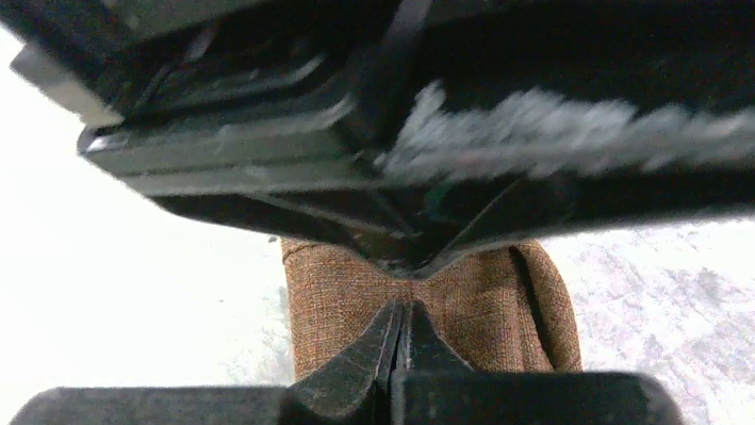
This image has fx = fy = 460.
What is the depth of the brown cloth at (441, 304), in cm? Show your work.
Actual size ~ 9.8 cm
Endpoints: (289, 309), (570, 301)
Apparent size = sqrt((570 - 289)**2 + (309 - 301)**2) = 281 px
Depth = focal length * actual size / apparent size = 460 * 9.8 / 281 = 16.0 cm
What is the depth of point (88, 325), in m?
0.155
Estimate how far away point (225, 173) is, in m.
0.056
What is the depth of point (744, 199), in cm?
4.0
